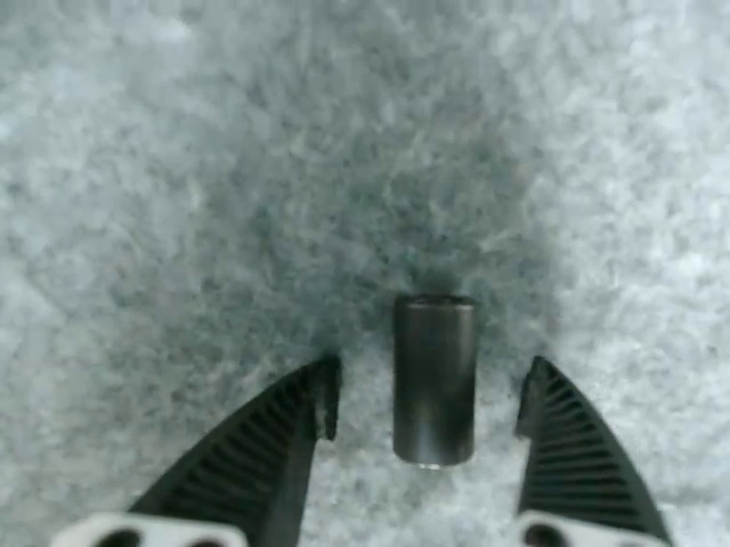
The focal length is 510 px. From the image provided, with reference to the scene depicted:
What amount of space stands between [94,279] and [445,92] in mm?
98

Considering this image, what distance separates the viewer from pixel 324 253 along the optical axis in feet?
0.427

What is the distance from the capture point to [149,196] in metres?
0.125

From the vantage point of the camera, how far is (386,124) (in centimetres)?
12.4

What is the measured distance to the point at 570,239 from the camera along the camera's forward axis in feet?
0.434

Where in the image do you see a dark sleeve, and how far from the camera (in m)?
[434, 380], 0.118 m

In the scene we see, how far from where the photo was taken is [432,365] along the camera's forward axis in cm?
11.8

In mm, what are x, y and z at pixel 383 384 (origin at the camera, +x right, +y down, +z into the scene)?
(1, 30, 139)

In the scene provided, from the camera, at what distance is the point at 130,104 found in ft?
0.394

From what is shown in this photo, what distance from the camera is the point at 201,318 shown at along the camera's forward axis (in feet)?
0.431

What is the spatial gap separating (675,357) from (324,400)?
96 millimetres

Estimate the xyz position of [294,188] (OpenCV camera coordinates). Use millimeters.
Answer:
(-21, -21, 126)

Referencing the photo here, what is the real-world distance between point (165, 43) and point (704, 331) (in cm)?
15.3

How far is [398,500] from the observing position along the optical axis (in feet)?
0.480

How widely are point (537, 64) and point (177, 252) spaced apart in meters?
0.099
